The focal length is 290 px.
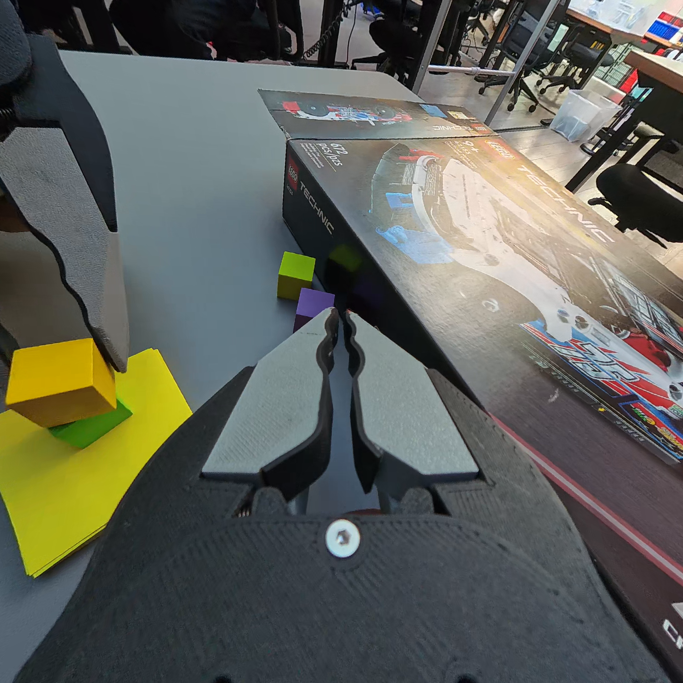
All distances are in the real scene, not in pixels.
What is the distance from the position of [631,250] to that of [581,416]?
0.211m

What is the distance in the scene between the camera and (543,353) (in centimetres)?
16.4

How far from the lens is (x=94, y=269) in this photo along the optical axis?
0.401ft

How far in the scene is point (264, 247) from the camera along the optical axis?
0.257 metres

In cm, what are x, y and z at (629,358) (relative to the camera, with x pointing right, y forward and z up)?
(18.1, 18.0, -1.0)

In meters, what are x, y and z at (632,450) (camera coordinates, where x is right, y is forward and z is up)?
(0.143, 0.141, -0.053)

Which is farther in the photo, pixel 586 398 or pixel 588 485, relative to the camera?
pixel 586 398

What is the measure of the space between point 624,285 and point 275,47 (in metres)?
1.903

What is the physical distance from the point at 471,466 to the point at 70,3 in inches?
79.36

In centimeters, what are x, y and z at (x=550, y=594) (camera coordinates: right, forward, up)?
(3.2, 4.4, -3.9)

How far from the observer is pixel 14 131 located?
107 millimetres

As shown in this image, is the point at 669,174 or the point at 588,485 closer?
the point at 588,485

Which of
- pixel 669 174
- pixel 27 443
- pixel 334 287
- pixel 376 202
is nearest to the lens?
pixel 27 443

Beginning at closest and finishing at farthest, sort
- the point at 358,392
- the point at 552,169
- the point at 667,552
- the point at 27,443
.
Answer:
the point at 358,392
the point at 667,552
the point at 27,443
the point at 552,169

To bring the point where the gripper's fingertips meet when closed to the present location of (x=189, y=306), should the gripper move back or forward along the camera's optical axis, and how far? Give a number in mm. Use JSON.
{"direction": "forward", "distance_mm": 55}

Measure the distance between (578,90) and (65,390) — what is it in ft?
15.347

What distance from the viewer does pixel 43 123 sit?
0.112 metres

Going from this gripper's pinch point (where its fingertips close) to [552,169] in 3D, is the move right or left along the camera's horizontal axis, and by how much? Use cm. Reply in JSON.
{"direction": "right", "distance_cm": 188.2}

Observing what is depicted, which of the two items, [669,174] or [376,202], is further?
[669,174]

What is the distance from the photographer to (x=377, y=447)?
70mm

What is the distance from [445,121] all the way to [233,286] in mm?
293

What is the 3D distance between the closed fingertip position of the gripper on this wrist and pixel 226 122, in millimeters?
355

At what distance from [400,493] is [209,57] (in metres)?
1.889

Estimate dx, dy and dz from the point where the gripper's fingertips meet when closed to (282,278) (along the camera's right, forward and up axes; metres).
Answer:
(-0.043, 0.061, 0.033)

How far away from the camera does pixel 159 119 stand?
1.064ft

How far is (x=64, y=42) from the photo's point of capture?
1.286 metres

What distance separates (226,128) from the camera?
13.63 inches
